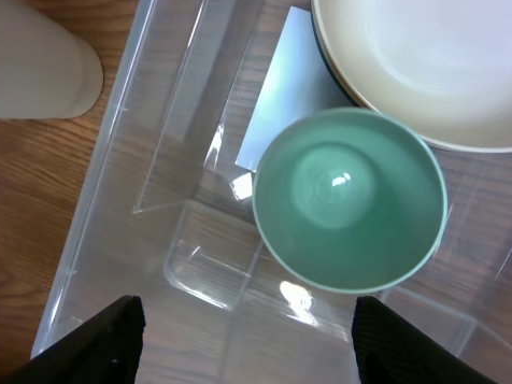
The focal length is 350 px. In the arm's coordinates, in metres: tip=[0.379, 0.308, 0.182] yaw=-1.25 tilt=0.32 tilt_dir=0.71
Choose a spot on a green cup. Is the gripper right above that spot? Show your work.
Green cup: at (349, 196)
Going straight down, the gripper lands at: (260, 247)
Error right in the image ≈ 0.045 m
Error up in the image ≈ 0.018 m
Image right, in the arm's axes = (cos(yaw), sin(yaw)) = (cos(-1.25), sin(-1.25)) = (0.315, -0.949)
Image up, in the arm's axes = (-sin(yaw), cos(yaw)) = (0.949, 0.315)
Move = error right * image right + error up * image up = 0.045 * (0.315, -0.949) + 0.018 * (0.949, 0.315) = (0.031, -0.037) m
Target = tip + move = (0.379, 0.308) + (0.031, -0.037) = (0.410, 0.271) m
Length of the move = sqrt(0.031^2 + (-0.037)^2) = 0.048 m
Lined up (within 0.02 m)? 0.048 >= 0.02, so no
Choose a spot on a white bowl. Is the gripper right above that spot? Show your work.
White bowl: at (466, 65)
Going straight down, the gripper lands at: (260, 247)
Error right in the image ≈ 0.118 m
Error up in the image ≈ 0.095 m
Image right, in the arm's axes = (cos(yaw), sin(yaw)) = (cos(-1.25), sin(-1.25)) = (0.315, -0.949)
Image up, in the arm's axes = (-sin(yaw), cos(yaw)) = (0.949, 0.315)
Move = error right * image right + error up * image up = 0.118 * (0.315, -0.949) + 0.095 * (0.949, 0.315) = (0.127, -0.082) m
Target = tip + move = (0.379, 0.308) + (0.127, -0.082) = (0.506, 0.226) m
Length of the move = sqrt(0.127^2 + (-0.082)^2) = 0.151 m
Lined up (within 0.02 m)? 0.151 >= 0.02, so no
